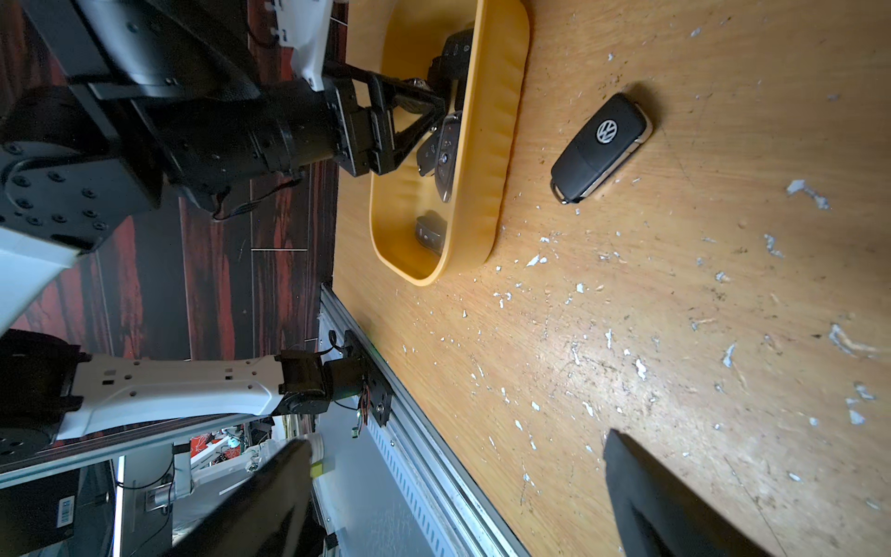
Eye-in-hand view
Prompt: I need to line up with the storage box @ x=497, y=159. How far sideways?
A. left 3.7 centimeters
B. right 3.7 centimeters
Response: B

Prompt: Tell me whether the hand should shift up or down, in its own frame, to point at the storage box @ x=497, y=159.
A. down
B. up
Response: B

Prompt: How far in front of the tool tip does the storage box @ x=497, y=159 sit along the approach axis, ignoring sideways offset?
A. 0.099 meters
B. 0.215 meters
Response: B

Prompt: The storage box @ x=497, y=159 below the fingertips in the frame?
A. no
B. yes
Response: A

